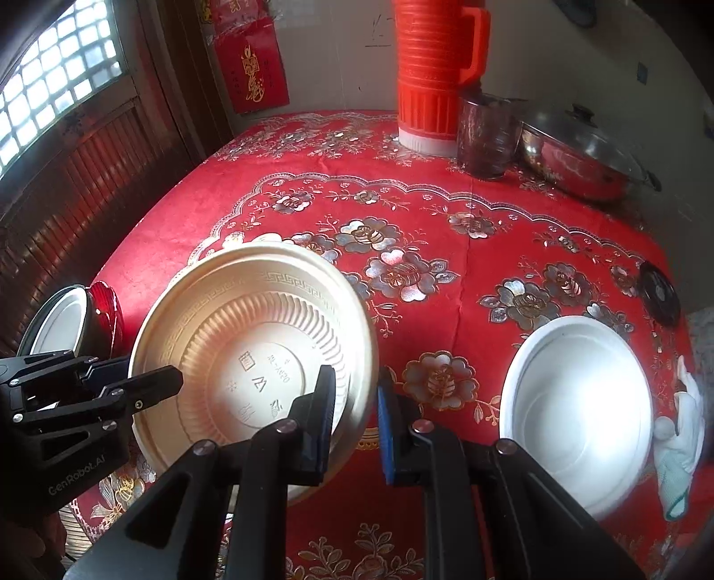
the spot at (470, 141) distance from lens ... 273 mm
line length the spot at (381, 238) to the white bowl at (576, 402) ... 218 mm
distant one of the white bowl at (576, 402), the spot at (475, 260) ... The spot at (475, 260)
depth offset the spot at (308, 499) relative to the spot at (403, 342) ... -55 mm
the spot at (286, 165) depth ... 361 mm
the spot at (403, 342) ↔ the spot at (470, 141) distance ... 263 mm
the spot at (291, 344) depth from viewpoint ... 168 mm
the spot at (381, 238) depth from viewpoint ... 250 mm
